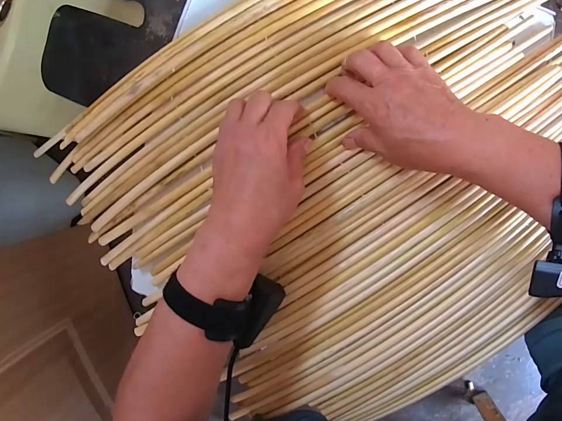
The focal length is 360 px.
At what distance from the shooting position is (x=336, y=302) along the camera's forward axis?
35.2 cm

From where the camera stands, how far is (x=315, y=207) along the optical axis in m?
0.334

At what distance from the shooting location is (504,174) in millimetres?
217

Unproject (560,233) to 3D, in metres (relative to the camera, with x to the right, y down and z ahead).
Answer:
(0.198, 0.025, 0.203)

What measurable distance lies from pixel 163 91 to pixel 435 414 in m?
0.753

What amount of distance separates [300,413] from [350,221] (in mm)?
251

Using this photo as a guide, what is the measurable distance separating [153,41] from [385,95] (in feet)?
1.675

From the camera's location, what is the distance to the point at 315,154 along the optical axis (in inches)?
12.92

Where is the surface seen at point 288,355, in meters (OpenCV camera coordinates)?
(0.001, 0.159, 0.374)

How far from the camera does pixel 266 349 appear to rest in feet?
1.240

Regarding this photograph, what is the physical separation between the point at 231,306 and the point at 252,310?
3.9 cm

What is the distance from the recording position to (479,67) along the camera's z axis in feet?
0.955

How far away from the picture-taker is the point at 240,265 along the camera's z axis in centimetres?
26.4

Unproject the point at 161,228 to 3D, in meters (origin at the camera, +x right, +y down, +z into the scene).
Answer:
(-0.128, 0.022, 0.369)

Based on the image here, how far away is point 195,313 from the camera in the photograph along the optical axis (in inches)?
10.37

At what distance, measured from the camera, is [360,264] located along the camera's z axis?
0.342 meters

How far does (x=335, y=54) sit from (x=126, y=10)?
46.9cm
